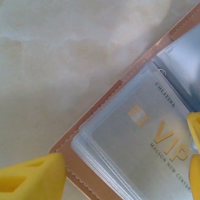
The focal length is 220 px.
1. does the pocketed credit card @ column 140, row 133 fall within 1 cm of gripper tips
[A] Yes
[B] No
B
